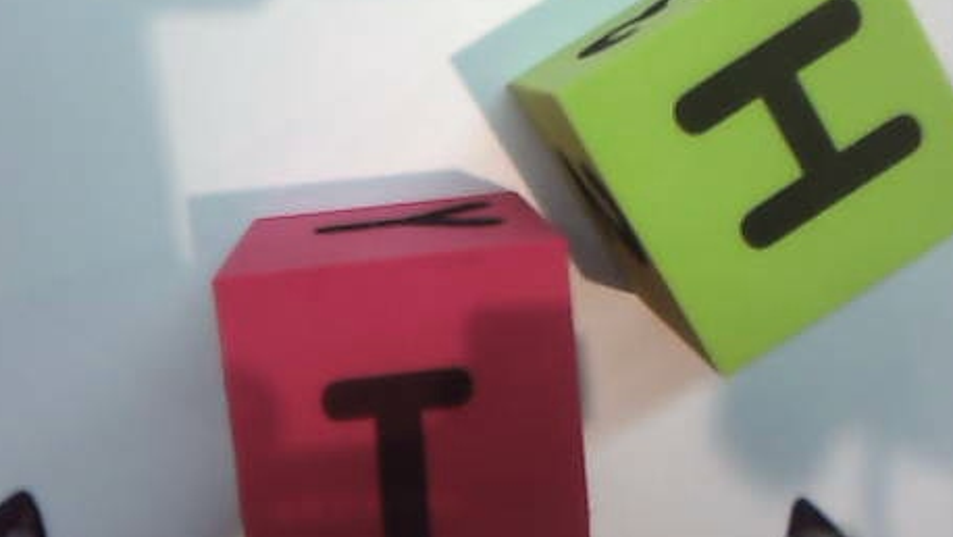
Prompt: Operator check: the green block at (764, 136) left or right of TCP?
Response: right

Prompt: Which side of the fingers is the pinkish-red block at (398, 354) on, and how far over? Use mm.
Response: 6 millimetres left

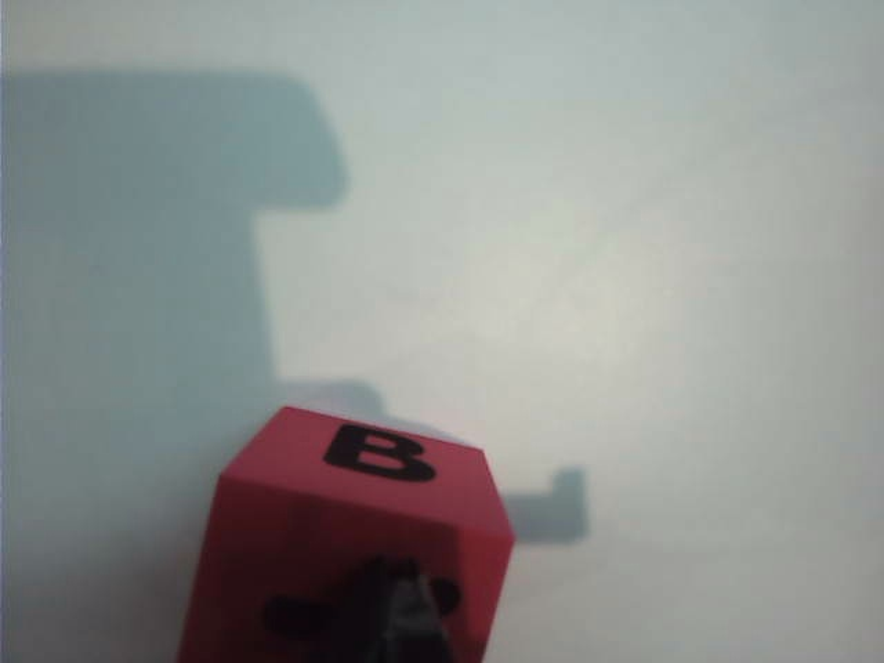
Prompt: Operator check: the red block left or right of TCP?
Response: left

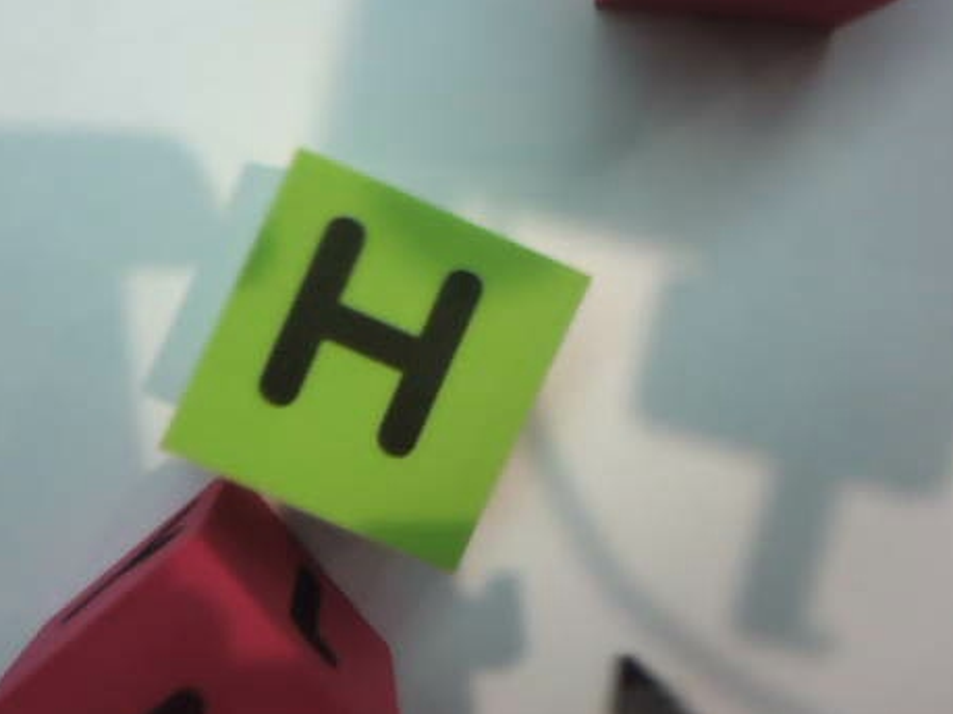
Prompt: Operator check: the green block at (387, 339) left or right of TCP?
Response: right

